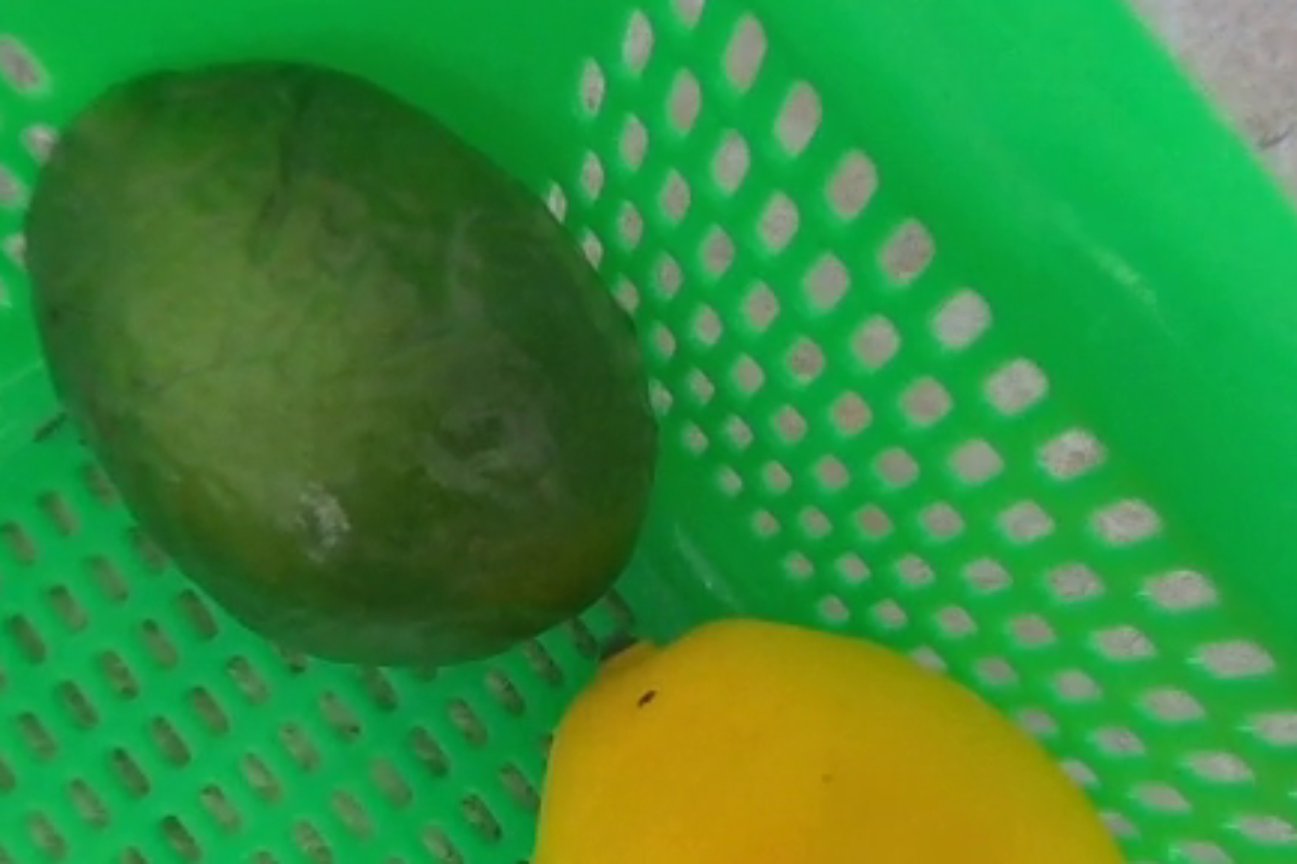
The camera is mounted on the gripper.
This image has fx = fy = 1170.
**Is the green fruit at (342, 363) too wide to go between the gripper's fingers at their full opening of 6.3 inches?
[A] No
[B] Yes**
[A] No

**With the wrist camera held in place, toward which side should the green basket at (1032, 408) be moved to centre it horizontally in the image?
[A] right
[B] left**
[B] left

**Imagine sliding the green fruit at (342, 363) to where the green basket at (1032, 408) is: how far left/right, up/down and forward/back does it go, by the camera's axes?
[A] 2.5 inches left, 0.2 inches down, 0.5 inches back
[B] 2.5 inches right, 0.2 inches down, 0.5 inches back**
[B] 2.5 inches right, 0.2 inches down, 0.5 inches back

